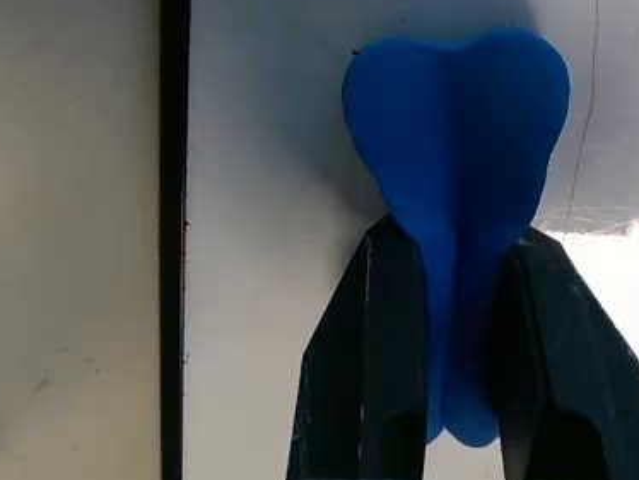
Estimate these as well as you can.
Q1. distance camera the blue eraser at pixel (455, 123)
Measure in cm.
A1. Looks like 10.1 centimetres.

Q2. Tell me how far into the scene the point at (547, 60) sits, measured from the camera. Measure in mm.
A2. That's 94 millimetres.

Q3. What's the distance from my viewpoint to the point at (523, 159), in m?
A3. That's 0.100 metres.

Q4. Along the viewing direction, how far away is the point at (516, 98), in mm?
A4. 97 millimetres or so.

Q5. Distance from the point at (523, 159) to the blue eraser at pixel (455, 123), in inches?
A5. approx 0.5 inches

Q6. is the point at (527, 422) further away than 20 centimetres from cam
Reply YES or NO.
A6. NO

